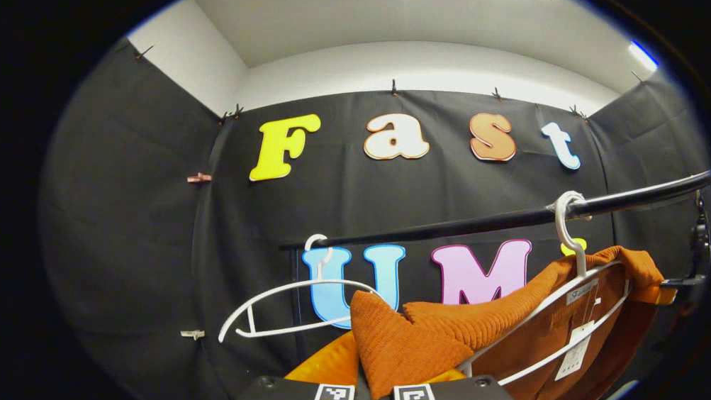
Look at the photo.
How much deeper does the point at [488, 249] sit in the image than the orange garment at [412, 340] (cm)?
About 51.2 cm.

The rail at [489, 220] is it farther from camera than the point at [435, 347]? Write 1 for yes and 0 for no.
1

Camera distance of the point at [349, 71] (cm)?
About 149.6 cm.

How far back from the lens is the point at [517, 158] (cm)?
About 68.0 cm.

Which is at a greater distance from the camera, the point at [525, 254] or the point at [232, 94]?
The point at [232, 94].

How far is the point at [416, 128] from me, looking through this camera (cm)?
About 79.0 cm.

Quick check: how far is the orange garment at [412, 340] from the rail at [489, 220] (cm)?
About 15.5 cm.

